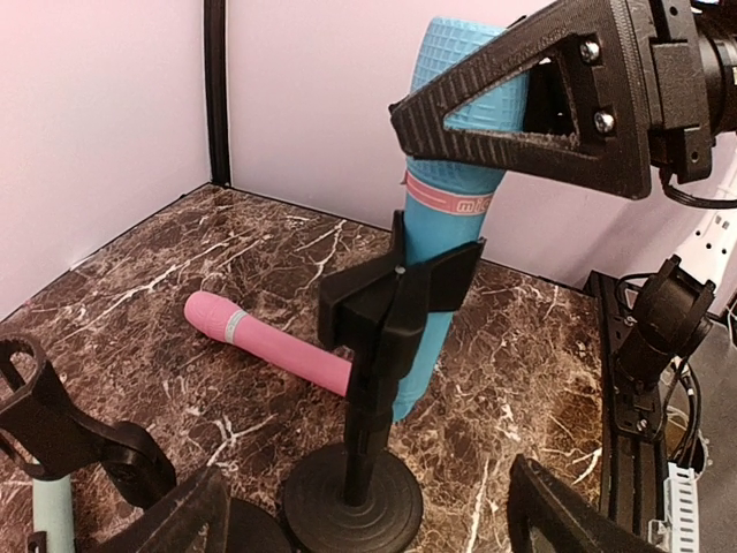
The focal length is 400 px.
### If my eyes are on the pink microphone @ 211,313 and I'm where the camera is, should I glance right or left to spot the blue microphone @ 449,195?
Right.

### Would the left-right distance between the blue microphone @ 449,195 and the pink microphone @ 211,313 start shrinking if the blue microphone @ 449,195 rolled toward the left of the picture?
Yes.

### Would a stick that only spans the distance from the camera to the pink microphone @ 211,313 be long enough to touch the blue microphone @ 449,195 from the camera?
Yes.

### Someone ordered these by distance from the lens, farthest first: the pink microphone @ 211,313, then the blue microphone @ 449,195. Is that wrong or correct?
Correct.

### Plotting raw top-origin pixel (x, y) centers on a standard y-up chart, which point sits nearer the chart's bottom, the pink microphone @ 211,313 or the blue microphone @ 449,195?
The blue microphone.

